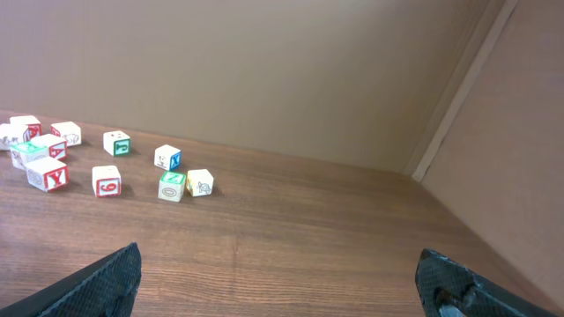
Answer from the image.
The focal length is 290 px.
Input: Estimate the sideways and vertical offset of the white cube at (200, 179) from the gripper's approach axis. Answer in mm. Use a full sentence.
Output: To center the white cube at (200, 179) on the tool axis, the gripper moves 120 mm left and 136 mm down.
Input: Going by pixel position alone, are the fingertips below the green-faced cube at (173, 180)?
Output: Yes.
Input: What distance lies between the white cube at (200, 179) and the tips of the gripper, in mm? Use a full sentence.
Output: The gap from the gripper tips to the white cube at (200, 179) is around 353 mm.
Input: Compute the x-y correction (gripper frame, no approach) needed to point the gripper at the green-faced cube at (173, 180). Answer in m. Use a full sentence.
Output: To center the green-faced cube at (173, 180) on the tool axis, the gripper moves 0.152 m left and 0.125 m down.
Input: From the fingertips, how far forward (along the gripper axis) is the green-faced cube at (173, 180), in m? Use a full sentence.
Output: The gripper's remaining advance to be level with the green-faced cube at (173, 180) is 0.281 m.
